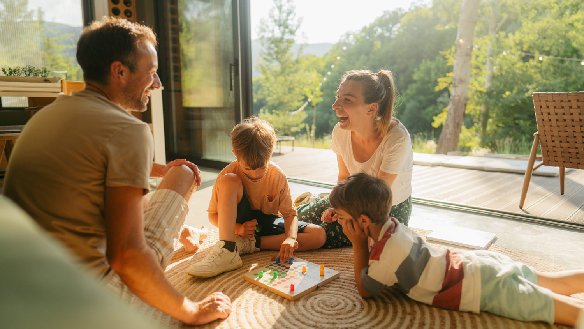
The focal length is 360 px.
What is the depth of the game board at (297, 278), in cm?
139.0
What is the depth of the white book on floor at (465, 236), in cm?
188.5
